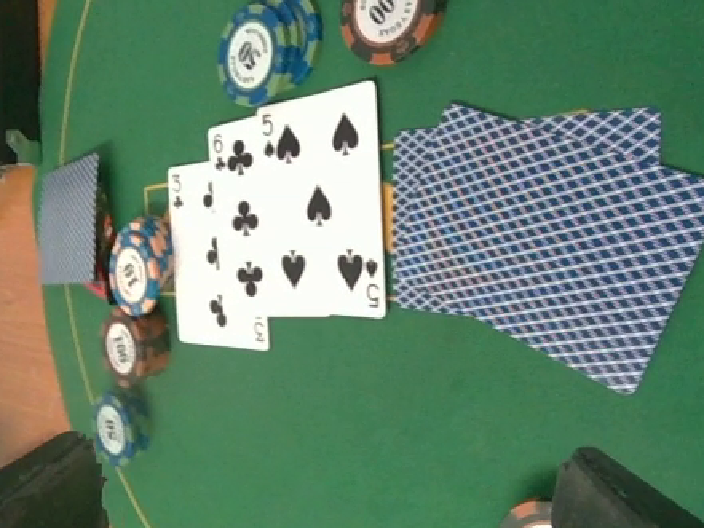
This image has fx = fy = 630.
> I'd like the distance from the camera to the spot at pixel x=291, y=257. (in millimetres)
About 253 mm from the camera.
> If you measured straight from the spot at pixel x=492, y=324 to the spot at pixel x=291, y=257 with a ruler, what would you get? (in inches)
Straight line: 3.5 in.
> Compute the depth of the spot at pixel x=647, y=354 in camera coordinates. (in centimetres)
It's 17.3 cm away.
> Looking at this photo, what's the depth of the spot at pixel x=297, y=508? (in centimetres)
Close to 26.5 cm.
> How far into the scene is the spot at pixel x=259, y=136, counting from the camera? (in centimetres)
About 25.9 cm.
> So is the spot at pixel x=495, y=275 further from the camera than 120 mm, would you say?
yep
